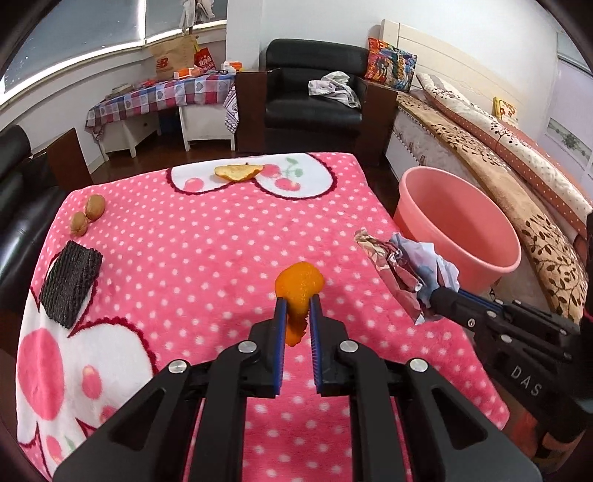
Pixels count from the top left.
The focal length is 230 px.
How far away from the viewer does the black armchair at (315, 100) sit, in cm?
113.3
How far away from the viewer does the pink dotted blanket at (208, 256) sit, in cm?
21.5
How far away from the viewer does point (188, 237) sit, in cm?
22.7
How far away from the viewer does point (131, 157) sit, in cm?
136.5
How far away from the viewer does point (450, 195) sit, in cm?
34.4
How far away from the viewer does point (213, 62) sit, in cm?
138.4
